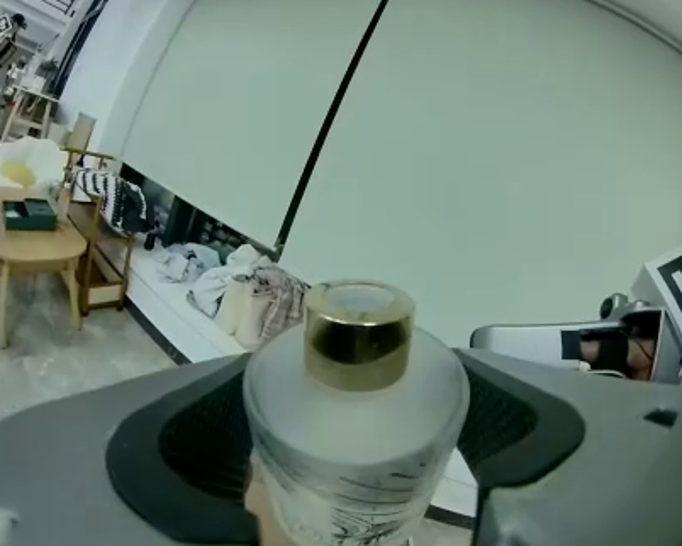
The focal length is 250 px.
what is distance of the spot at [492, 160] to the camera
(Unit: cm) Leave out the unit.
Answer: 84.5
what is distance of the spot at [177, 246] to the camera
(Unit: cm) Leave out the unit.
Answer: 146.4
what is distance of the spot at [311, 433] to the camera
(Unit: cm) Leave out the unit.
Answer: 8.0
what is distance of the spot at [148, 248] to the camera
(Unit: cm) Leave out the unit.
Answer: 140.0
what is distance of the spot at [262, 222] to the camera
(Unit: cm) Leave out the unit.
Answer: 120.4
